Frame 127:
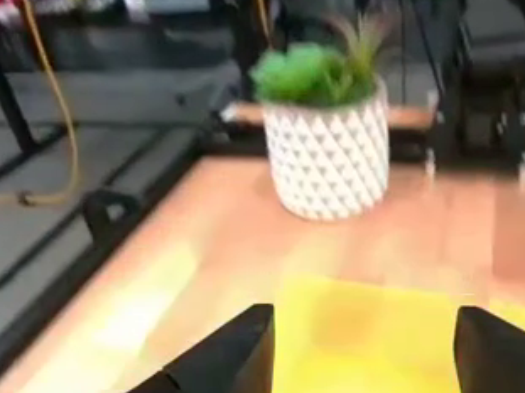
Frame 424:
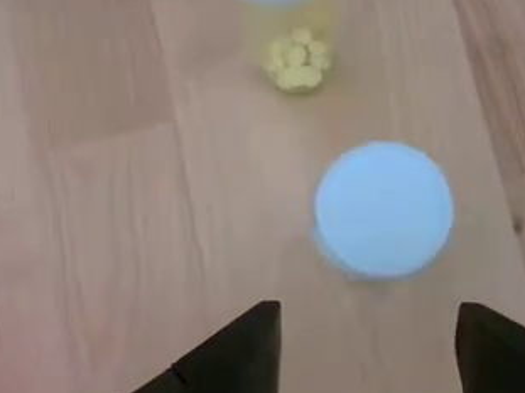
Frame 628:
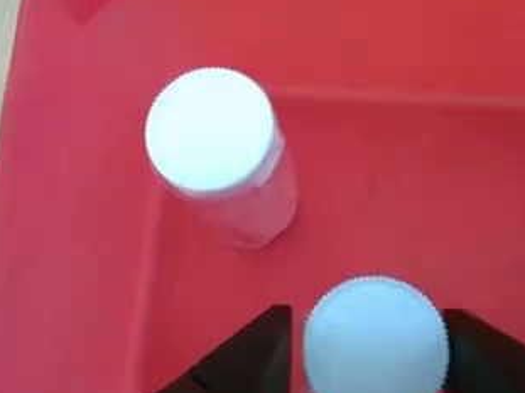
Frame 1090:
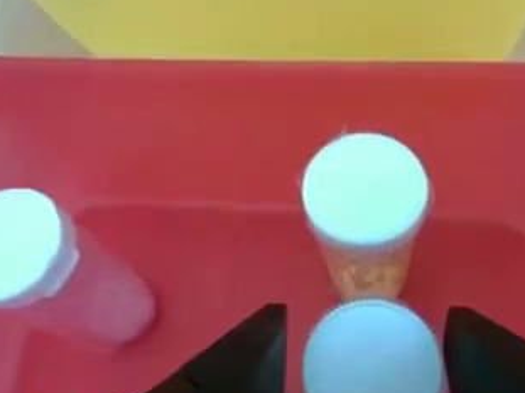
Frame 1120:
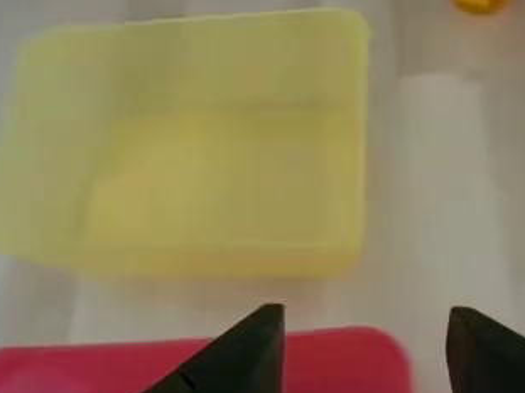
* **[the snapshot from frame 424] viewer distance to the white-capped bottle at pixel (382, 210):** 101 mm.
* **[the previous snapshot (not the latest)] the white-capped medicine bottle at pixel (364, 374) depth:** 90 mm.
